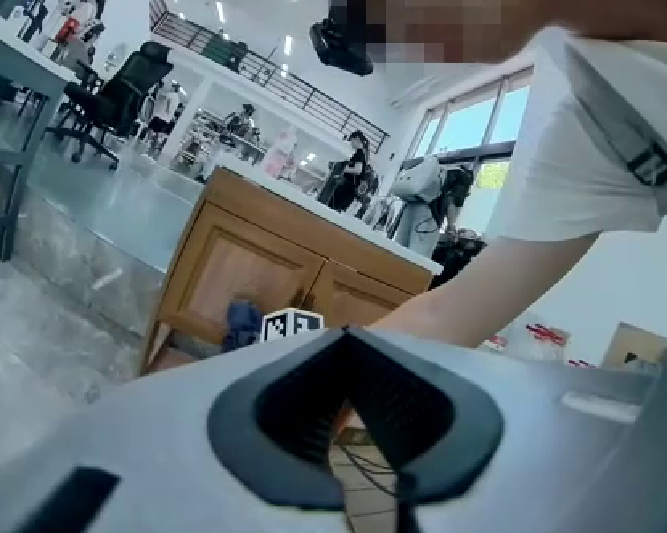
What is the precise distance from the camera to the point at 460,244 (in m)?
1.934

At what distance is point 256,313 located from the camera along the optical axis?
0.512 metres

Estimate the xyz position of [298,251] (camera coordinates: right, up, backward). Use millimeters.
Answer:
(-73, 31, -501)

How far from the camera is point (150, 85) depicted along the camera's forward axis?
4.217 ft

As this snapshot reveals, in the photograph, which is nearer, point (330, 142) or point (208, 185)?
point (208, 185)

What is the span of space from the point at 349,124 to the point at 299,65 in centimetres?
226.4

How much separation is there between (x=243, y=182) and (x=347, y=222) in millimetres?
231

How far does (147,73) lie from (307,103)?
5.358 meters

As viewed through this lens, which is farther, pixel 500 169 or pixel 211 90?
pixel 211 90

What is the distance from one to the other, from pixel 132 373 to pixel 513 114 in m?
5.224

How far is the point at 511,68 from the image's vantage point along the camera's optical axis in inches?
112.77

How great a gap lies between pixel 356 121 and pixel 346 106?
0.512 m

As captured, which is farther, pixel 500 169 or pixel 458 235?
pixel 500 169

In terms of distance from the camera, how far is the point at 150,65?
4.185 ft

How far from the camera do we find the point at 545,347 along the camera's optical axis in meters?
1.194

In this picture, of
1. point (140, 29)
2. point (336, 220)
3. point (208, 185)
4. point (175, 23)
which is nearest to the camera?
point (208, 185)

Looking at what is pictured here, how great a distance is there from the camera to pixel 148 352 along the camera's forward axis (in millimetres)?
517

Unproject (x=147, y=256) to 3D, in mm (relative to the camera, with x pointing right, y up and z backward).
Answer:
(-738, 9, -836)

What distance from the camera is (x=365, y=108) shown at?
19.694 feet

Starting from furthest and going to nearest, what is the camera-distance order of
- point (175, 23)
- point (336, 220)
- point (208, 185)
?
point (175, 23)
point (336, 220)
point (208, 185)

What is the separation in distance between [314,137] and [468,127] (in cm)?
397.0

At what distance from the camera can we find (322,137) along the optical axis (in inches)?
233.90

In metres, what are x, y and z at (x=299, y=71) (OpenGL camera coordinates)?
(-0.979, 5.340, -5.258)
